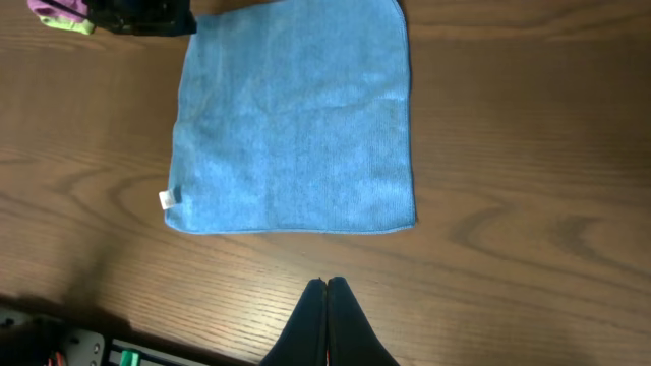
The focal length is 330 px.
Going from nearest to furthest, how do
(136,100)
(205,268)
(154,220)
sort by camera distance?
(205,268) → (154,220) → (136,100)

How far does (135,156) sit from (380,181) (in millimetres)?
332

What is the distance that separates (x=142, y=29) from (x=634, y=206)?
1.621ft

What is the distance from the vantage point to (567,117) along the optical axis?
326 mm

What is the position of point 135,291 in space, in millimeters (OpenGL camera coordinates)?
(-236, -139, -415)

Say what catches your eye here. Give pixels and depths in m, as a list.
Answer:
- tag (169, 199): 0.412 m

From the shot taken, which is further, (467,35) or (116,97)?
(116,97)

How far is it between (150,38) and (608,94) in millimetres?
567

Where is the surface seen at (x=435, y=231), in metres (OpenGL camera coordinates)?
(0.117, -0.051, -0.339)

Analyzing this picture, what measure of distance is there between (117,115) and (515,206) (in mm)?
518

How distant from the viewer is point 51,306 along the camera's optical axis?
443mm

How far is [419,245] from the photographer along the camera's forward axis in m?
0.341

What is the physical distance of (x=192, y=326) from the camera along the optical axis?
388 millimetres

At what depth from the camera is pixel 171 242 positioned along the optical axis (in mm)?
413

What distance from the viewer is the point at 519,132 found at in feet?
1.097

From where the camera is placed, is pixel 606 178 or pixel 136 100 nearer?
pixel 606 178

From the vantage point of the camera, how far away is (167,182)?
16.87 inches

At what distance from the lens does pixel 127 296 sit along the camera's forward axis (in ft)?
1.367
